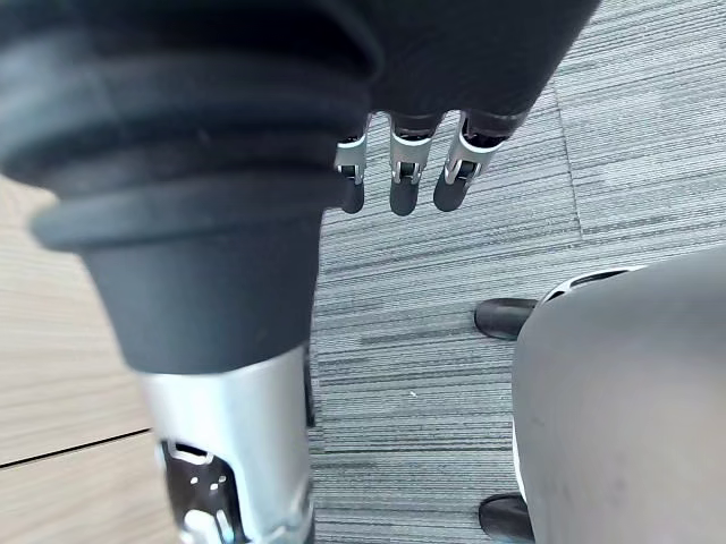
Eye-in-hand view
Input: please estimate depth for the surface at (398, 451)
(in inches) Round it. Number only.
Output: 23
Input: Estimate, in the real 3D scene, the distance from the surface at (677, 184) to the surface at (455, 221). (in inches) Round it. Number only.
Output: 13
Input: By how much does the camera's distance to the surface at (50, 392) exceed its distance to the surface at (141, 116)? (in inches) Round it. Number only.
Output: 11
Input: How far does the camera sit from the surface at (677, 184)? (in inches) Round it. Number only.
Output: 20
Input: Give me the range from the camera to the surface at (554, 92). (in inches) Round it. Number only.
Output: 23
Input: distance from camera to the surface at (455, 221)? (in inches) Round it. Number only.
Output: 24
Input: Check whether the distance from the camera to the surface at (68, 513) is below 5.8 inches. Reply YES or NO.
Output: NO.
